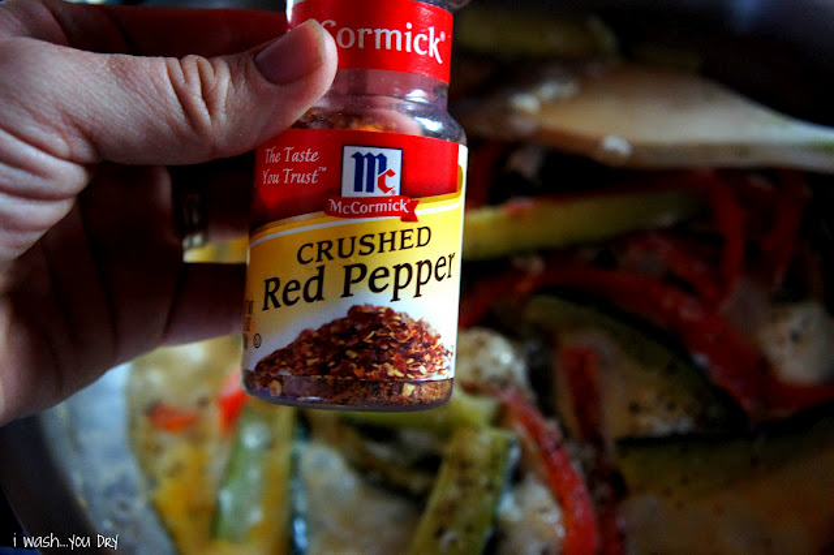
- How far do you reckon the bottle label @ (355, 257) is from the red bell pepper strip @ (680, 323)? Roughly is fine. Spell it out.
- fifteen centimetres
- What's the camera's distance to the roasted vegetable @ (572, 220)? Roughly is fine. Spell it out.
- thirty-three centimetres
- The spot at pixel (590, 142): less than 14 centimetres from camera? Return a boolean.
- false
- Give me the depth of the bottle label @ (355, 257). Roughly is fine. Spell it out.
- twenty-one centimetres
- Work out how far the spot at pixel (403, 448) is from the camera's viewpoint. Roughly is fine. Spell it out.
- thirty-one centimetres
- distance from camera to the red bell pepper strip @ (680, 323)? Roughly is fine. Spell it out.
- thirty-two centimetres
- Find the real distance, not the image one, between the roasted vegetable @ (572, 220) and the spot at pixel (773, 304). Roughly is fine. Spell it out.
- seven centimetres
